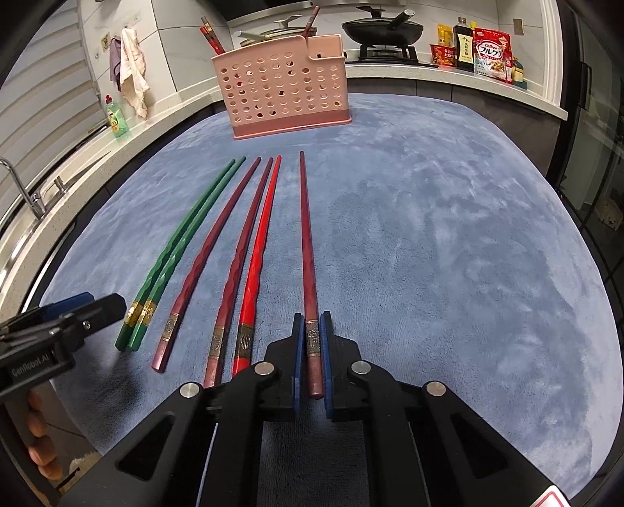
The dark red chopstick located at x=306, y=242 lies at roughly 16 cm from the camera.
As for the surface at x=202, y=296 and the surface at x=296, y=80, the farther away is the surface at x=296, y=80.
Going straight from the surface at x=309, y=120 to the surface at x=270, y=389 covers 34 cm.
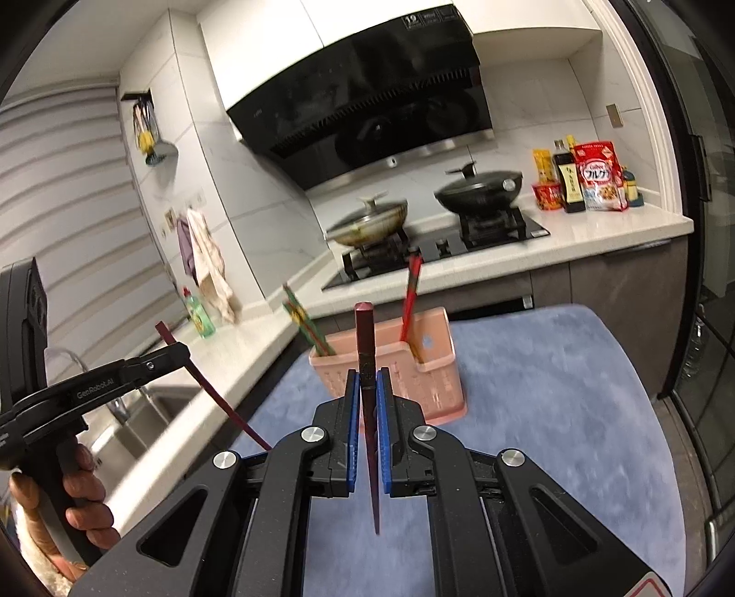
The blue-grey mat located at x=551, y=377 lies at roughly 36 cm from the camera.
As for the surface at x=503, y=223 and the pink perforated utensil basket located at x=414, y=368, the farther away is the surface at x=503, y=223.
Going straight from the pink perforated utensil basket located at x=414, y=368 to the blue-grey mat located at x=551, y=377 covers 22 cm.
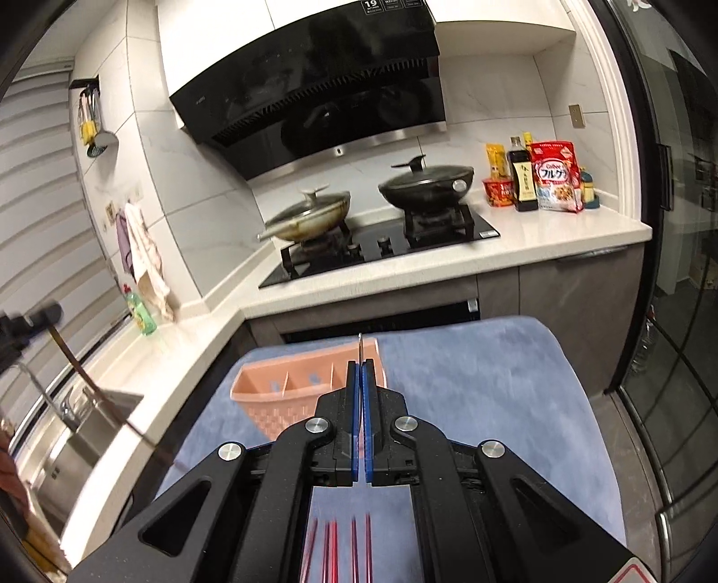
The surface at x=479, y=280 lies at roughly 66 cm from the camera.
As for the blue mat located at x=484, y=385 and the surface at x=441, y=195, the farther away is the surface at x=441, y=195.
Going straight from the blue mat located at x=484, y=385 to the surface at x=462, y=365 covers 6 cm.
